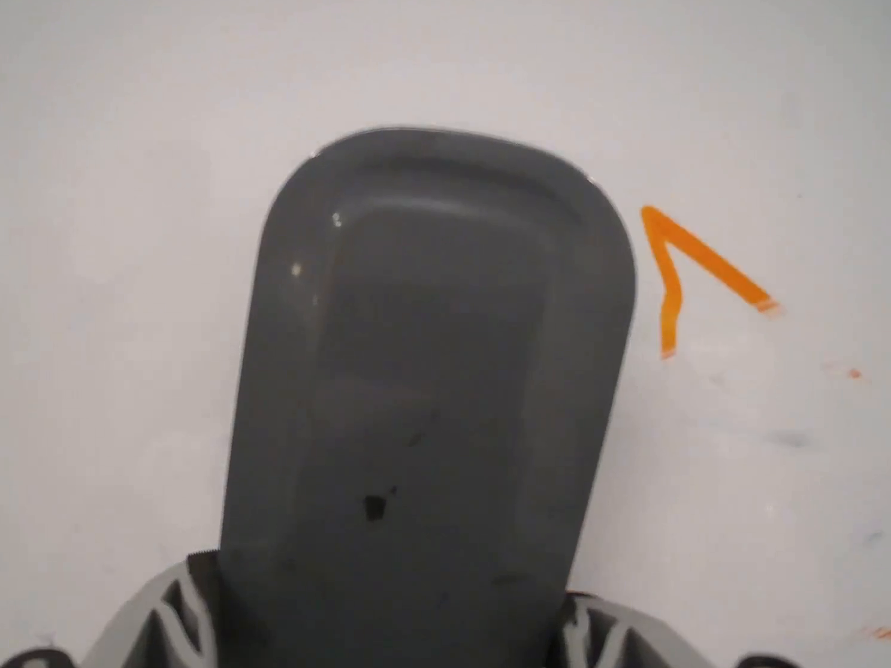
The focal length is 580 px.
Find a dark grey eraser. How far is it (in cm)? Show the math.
Pixel: (426, 470)
Opposite edges: (231, 437), (585, 514)
Size in the image = sqrt((585 - 231)**2 + (514 - 437)**2) = 362 px
Physical size ~ 6.2 cm
Distance from the camera = focal length * physical size / size in the image = 580 * 6.2 / 362 = 9.9 cm
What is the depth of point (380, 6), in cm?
10.0
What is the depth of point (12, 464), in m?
0.131
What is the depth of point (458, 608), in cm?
9.9
